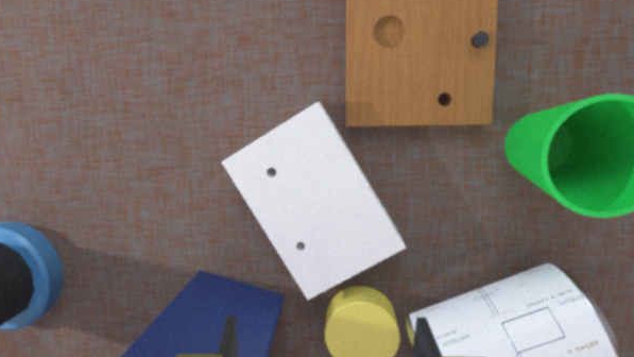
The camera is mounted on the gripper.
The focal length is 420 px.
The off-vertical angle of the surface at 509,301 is 22°.
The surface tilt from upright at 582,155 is 7°.
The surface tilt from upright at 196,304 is 0°.
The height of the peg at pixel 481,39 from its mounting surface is 7 millimetres.
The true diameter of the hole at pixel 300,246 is 6 millimetres.
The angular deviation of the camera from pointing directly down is 10°.
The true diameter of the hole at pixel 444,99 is 9 millimetres.
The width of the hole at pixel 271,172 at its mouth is 7 millimetres.
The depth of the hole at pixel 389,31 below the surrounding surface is 4 millimetres.
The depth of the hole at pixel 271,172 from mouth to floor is 11 millimetres.
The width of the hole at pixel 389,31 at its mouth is 22 millimetres.
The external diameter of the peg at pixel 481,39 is 10 millimetres.
